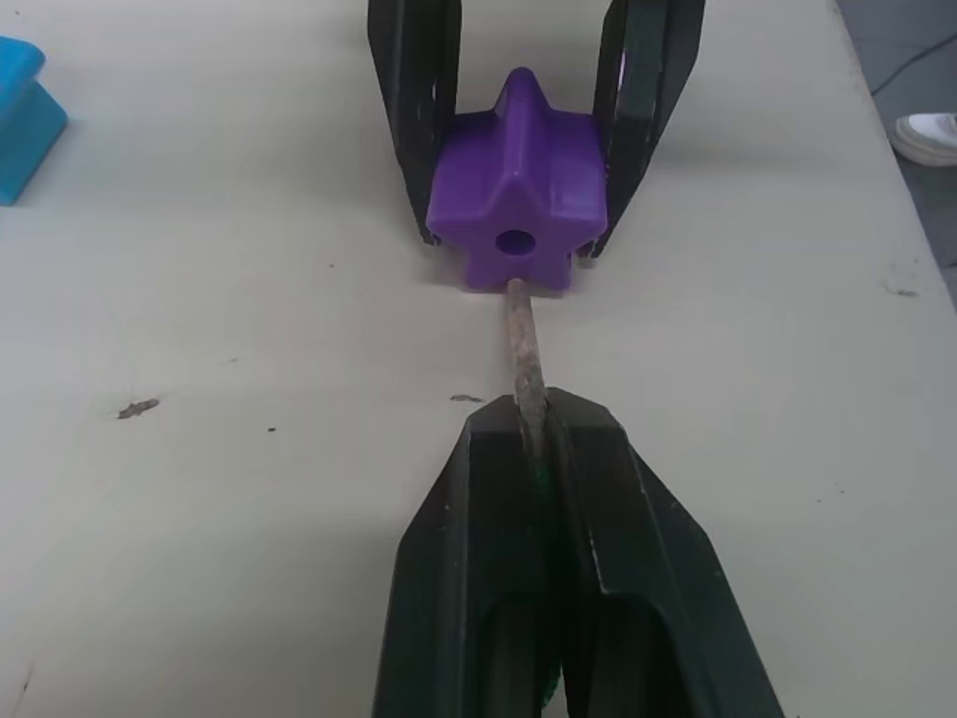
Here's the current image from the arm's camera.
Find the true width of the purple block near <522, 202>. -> 3.4cm.
